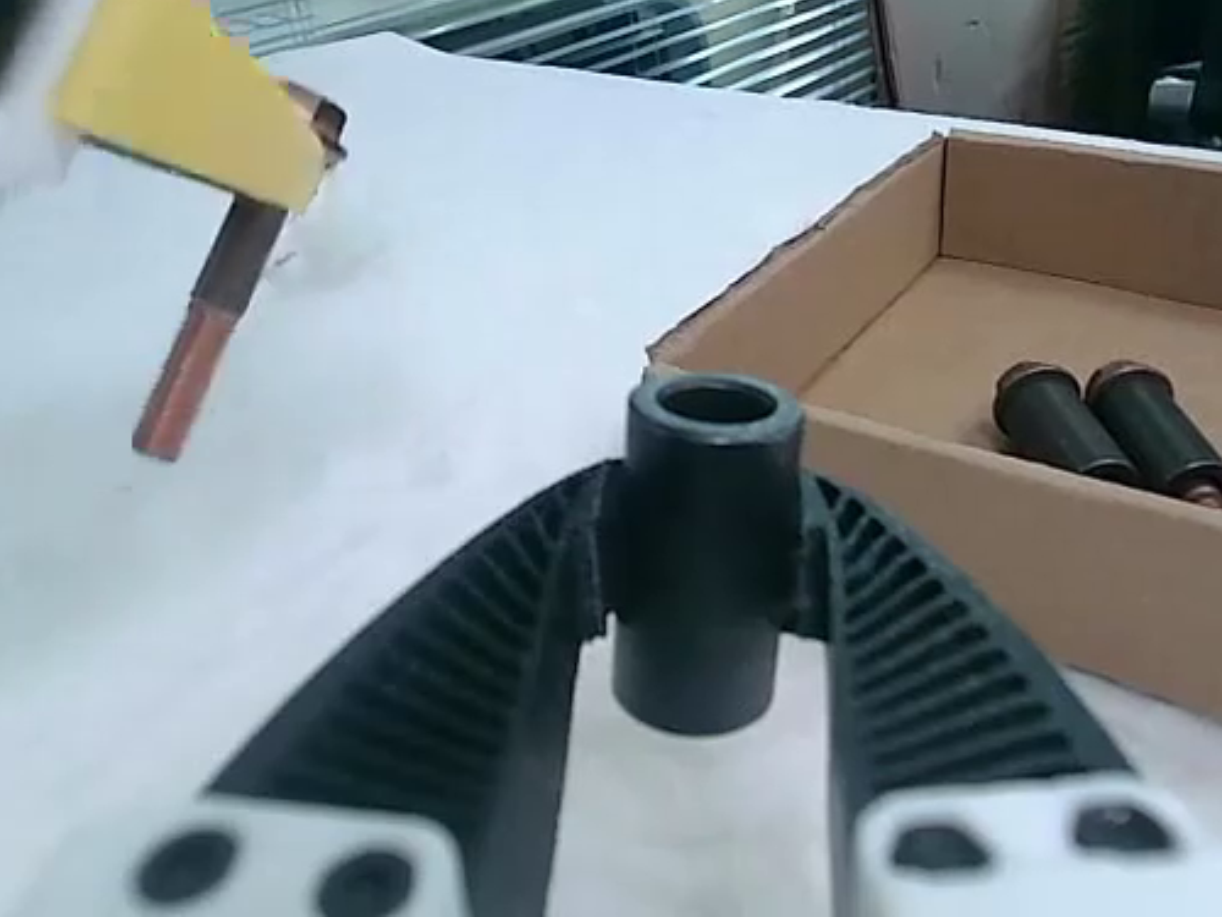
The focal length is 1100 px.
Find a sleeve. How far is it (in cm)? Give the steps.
Pixel: (712, 563)
Opposite edges: (705, 375), (705, 734)
Apparent size = 734 - 375 = 359 px
True size ≈ 4.0 cm
Depth = focal length * true size / apparent size = 1100 * 4.0 / 359 = 12.3 cm
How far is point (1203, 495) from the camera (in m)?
0.215
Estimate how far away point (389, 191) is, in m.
0.445
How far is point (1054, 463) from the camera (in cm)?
22.8
